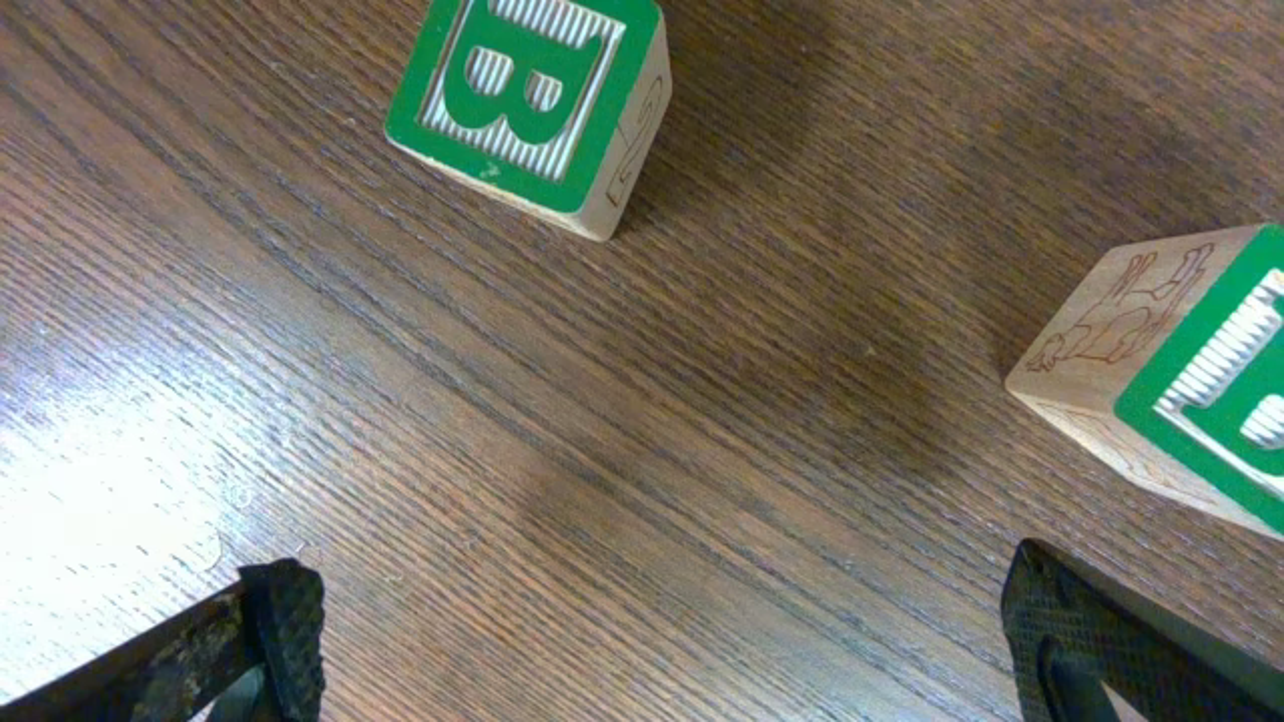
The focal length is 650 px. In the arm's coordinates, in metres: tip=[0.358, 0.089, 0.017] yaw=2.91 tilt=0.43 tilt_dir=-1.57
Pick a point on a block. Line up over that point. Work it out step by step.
Block: at (536, 83)
Going straight down, the gripper lands at: (653, 538)
Gap right in the picture ≈ -0.014 m
Gap up in the picture ≈ 0.072 m
Picture right, in the arm's axes = (cos(yaw), sin(yaw)) = (cos(2.91), sin(2.91)) = (-0.973, 0.230)
Picture up, in the arm's axes = (-sin(yaw), cos(yaw)) = (-0.230, -0.973)
Move = gap right × picture right + gap up × picture up = -0.014 × (-0.973, 0.230) + 0.072 × (-0.230, -0.973) = (-0.003, -0.073) m
Target = tip + move = (0.358, 0.089) + (-0.003, -0.073) = (0.355, 0.016) m
Distance to move = √((-0.003)² + (-0.073)²) = 0.073 m
Lined up already (within 0.02 m)? 0.073 ≥ 0.02, so no
